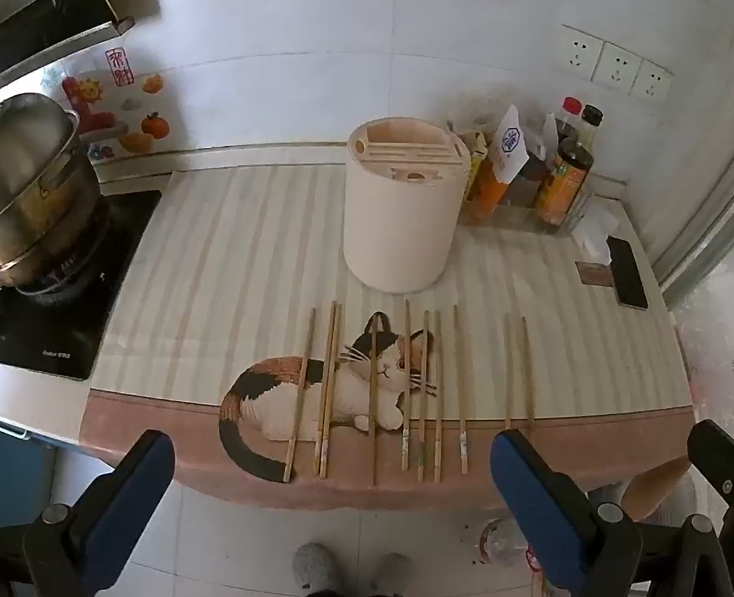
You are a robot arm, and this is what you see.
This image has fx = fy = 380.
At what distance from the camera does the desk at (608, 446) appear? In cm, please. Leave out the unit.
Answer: 42.9
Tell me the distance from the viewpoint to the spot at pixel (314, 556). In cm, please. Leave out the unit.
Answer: 90.3
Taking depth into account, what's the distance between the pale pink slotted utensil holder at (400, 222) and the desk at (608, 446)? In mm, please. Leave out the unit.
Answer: 421
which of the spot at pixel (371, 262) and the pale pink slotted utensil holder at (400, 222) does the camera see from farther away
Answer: spot at pixel (371, 262)
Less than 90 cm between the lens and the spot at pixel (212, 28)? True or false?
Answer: true
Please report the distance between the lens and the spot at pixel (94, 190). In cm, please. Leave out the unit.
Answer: 49.0
